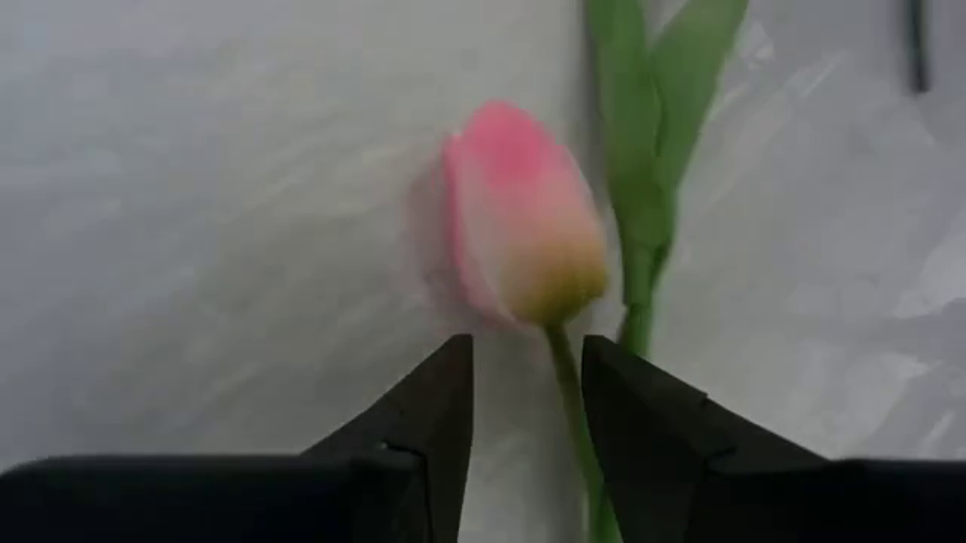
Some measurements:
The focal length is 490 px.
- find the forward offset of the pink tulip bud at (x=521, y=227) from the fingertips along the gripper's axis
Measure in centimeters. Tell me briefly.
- Roughly 0.7 cm.
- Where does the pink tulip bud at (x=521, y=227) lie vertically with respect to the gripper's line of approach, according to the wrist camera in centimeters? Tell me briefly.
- Estimate: 2.9 cm up.
